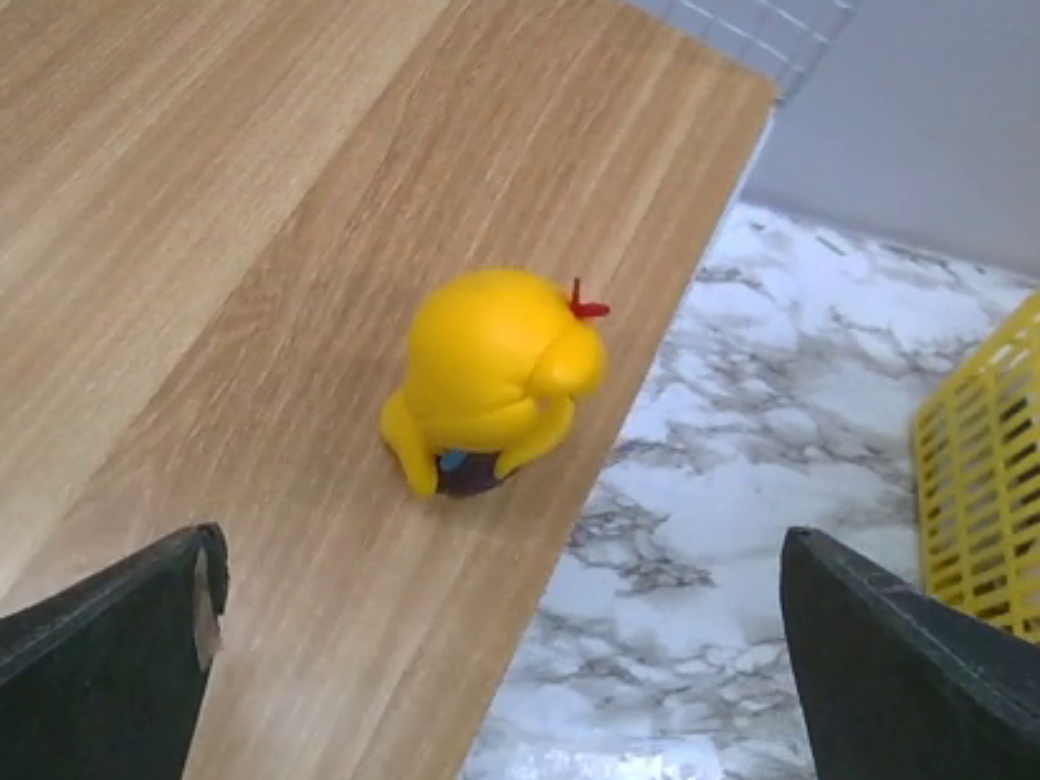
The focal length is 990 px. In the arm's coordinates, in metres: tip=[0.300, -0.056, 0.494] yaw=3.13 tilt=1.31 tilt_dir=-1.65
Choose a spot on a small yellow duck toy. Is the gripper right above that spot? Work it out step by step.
Small yellow duck toy: pixel (502, 360)
Spot straight below the gripper: (426, 642)
Error right in the image ≈ 0.002 m
Error up in the image ≈ 0.036 m
Image right, in the arm's axes = (cos(yaw), sin(yaw)) = (cos(3.13), sin(3.13)) = (-1.000, 0.012)
Image up, in the arm's axes = (-sin(yaw), cos(yaw)) = (-0.012, -1.000)
Move = error right × image right + error up × image up = 0.002 × (-1.000, 0.012) + 0.036 × (-0.012, -1.000) = (-0.002, -0.036) m
Target = tip + move = (0.300, -0.056) + (-0.002, -0.036) = (0.298, -0.092) m
Length of the move = √((-0.002)² + (-0.036)²) = 0.036 m
Lined up (within 0.02 m)? 0.036 ≥ 0.02, so no
